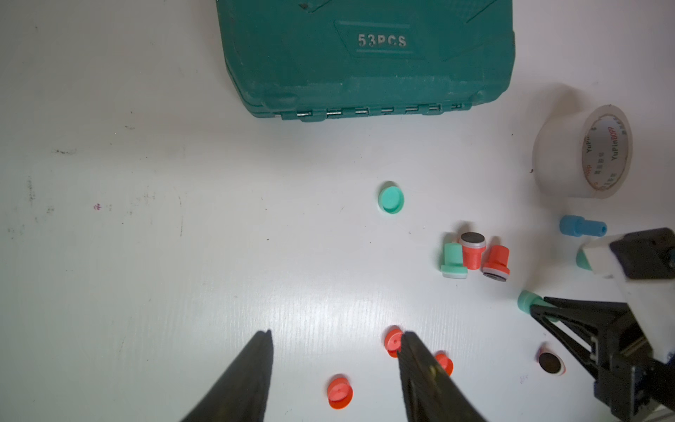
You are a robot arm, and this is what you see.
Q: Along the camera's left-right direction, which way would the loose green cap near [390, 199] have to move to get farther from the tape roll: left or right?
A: left
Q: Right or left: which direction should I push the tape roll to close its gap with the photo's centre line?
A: left
